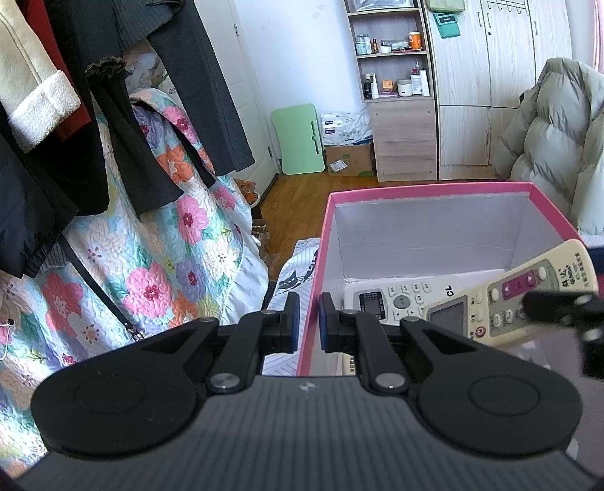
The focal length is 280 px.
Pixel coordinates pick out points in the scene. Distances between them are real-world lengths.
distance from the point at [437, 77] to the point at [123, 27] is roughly 1.7 m
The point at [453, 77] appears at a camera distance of 1.4 m.
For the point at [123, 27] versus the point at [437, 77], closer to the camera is the point at [123, 27].
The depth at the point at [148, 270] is 0.6 m.
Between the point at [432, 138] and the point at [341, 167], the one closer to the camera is the point at [432, 138].
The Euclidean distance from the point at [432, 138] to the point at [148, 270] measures 1.8 m.
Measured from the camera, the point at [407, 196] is 0.2 m away.
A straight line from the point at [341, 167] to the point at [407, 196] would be 2.0 m long.
